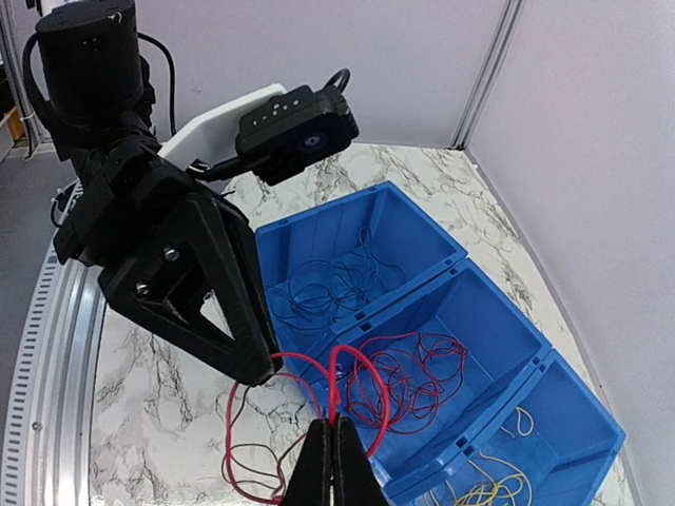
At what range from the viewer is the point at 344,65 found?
676mm

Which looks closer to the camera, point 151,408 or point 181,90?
point 151,408

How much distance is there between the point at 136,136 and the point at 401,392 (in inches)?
15.07

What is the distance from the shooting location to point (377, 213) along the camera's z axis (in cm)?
50.8

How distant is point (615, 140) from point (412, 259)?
1.271ft

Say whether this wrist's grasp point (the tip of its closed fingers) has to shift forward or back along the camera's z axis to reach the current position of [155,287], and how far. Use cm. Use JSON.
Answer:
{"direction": "forward", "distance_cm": 5.6}

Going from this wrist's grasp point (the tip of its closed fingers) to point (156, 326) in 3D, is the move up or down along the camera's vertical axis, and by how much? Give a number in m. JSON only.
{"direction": "up", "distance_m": 0.019}

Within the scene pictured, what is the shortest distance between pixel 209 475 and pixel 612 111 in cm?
74.1

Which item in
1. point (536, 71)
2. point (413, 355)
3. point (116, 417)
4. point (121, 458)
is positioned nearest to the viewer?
point (121, 458)

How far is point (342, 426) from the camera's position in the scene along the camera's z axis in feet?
0.279

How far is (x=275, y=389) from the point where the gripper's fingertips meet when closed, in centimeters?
32.6

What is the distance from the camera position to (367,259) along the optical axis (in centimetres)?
53.1

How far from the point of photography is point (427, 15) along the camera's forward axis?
60.9cm

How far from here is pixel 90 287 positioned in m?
0.435

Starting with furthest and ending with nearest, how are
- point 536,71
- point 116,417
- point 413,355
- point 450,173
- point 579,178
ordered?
point 450,173
point 536,71
point 579,178
point 413,355
point 116,417

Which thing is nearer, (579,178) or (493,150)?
(579,178)

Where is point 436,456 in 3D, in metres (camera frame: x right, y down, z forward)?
(0.092, 0.176, 0.267)

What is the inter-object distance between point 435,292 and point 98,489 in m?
0.436

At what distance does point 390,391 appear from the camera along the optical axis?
0.405 m

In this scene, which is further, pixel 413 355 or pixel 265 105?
pixel 413 355

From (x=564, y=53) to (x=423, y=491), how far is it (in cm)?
70.8

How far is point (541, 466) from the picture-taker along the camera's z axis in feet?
1.168

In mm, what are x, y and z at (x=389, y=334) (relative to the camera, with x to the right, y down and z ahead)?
(69, 96, 402)

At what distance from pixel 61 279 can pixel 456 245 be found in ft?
1.791

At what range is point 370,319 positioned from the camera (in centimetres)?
34.6

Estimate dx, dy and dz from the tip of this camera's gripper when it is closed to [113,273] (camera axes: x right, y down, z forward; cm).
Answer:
(-10.0, -4.1, 5.3)

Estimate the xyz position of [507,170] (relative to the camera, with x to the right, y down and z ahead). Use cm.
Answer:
(38.4, -17.2, 70.5)
